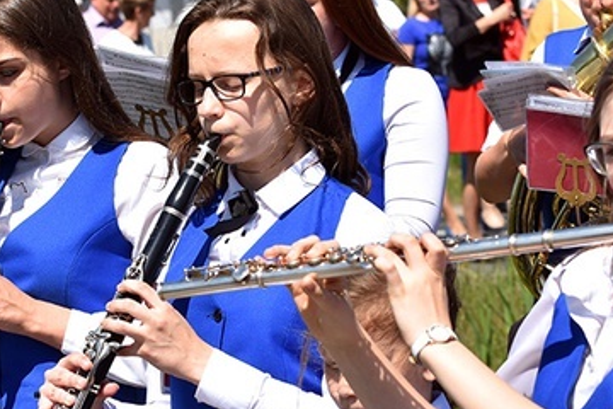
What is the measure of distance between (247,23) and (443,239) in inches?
37.3

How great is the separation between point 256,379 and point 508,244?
0.86m

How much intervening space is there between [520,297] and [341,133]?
5095 millimetres

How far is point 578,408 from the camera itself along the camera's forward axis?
8.85ft

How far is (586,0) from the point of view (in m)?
4.50

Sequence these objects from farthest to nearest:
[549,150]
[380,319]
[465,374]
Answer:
[549,150] → [380,319] → [465,374]

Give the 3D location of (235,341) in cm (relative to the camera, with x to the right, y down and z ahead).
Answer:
(-12, 24, 342)

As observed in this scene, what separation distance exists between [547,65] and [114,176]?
1.02 metres

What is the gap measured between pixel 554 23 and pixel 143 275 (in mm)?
7214

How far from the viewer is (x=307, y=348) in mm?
3404

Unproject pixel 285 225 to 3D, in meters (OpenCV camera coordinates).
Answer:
(-0.04, 0.04, 3.39)

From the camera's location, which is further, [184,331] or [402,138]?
[402,138]

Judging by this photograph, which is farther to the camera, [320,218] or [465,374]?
[320,218]

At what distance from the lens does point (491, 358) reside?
27.6ft

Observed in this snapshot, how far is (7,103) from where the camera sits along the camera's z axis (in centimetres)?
379

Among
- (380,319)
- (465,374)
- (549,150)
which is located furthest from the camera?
(549,150)

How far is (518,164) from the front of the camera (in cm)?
460

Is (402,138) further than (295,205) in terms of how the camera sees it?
Yes

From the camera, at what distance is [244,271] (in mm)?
2751

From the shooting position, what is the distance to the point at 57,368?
134 inches

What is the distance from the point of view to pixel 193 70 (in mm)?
3478

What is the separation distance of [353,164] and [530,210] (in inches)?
36.9

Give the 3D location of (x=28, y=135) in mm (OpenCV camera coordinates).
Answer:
(-538, -133, 3835)
